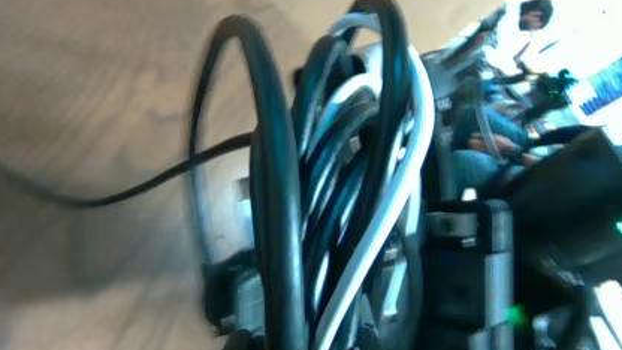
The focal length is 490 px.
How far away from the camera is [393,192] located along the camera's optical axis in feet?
0.27

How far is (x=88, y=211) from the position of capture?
13.06 inches

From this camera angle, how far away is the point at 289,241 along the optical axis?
2.79 inches

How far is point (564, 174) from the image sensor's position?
21.3 cm

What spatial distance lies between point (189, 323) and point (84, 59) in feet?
0.76

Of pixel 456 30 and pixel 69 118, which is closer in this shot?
pixel 69 118

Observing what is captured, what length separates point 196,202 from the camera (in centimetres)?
41.3

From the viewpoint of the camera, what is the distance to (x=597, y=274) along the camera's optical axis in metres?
0.21

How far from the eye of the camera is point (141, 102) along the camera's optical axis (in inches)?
16.61

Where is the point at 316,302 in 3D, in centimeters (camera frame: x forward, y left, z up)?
(8.0, -0.1, -2.1)

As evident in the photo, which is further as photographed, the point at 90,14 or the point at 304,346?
the point at 90,14

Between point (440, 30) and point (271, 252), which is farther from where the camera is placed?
point (440, 30)

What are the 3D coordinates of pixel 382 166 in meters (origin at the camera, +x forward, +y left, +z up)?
(0.085, -0.012, 0.001)

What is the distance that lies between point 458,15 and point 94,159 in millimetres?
573

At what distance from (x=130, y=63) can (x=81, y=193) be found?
154mm

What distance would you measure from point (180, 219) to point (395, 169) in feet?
1.09

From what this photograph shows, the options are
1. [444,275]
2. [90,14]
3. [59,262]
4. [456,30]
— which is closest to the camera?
[444,275]

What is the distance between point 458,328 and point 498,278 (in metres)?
0.02

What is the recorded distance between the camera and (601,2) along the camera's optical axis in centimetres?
234.2

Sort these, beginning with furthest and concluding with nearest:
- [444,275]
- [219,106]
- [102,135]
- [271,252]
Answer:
[219,106] > [102,135] > [444,275] > [271,252]

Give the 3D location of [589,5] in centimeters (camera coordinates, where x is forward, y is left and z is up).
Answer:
(235.3, -134.9, 82.2)

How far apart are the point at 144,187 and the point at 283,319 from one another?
333 millimetres

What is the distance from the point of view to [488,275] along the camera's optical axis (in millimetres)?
173
